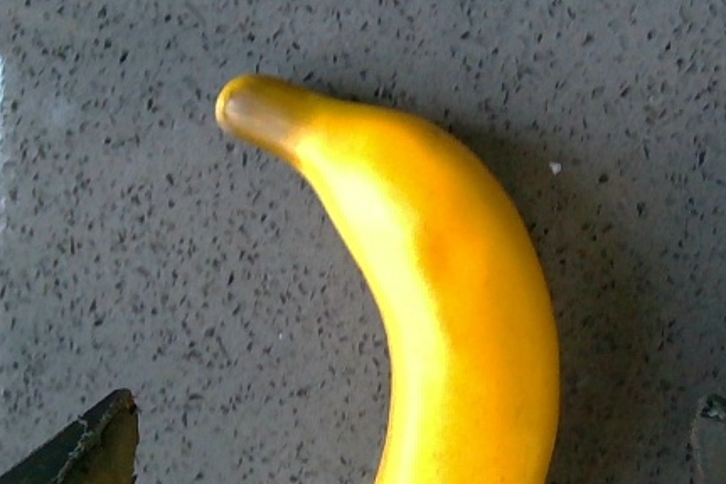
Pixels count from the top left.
how far is the banana off the gripper centerline, left or right? Tell me briefly. Answer: Probably 0.3 inches right.
Based on the wrist camera, what up or down move of the end effector aligns it with the banana? Tell me briefly. Answer: 0.1 inches up.
would 4.6 inches of forward travel leave the gripper short of the banana
Reply YES or NO. Answer: NO
